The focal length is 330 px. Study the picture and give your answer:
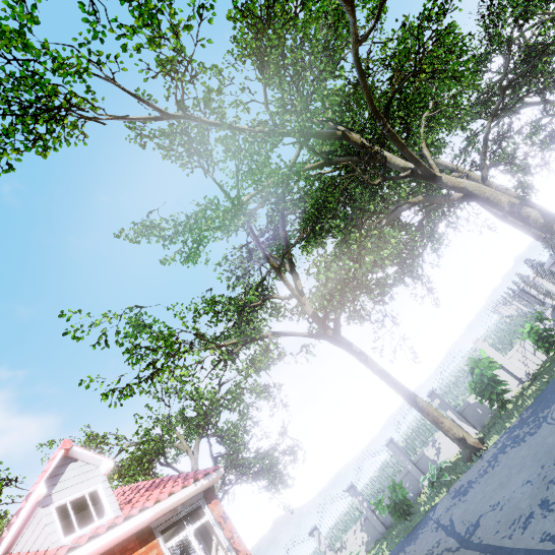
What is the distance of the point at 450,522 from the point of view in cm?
1018

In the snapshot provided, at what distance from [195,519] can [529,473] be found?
11593 millimetres

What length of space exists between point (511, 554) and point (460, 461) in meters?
8.40

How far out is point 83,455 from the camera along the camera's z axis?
1114cm

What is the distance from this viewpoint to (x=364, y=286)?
13.4 m

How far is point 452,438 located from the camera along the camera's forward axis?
13226 mm

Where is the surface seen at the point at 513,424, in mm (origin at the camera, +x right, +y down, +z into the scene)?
(8480, 5191, 11684)

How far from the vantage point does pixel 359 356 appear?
1551 cm

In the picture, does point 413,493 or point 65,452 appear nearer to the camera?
point 65,452

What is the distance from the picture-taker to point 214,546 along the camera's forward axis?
41.4ft

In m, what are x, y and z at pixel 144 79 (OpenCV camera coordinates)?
(-4.19, -6.33, 10.13)

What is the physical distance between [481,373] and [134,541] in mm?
12814

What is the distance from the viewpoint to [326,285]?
1216 centimetres

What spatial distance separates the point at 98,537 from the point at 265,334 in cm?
801

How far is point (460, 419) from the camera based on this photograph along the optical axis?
14923mm

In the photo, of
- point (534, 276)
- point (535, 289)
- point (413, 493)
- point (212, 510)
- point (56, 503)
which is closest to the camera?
point (56, 503)

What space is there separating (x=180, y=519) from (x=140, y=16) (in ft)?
47.3

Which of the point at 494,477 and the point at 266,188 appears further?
the point at 266,188

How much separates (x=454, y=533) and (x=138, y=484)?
1261 centimetres

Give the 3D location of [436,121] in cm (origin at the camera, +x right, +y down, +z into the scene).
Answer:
(1403, -1383, 2744)

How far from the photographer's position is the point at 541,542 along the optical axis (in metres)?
5.80

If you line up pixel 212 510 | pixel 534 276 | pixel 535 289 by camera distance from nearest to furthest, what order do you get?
pixel 534 276, pixel 212 510, pixel 535 289

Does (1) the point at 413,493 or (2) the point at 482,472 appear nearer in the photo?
(2) the point at 482,472
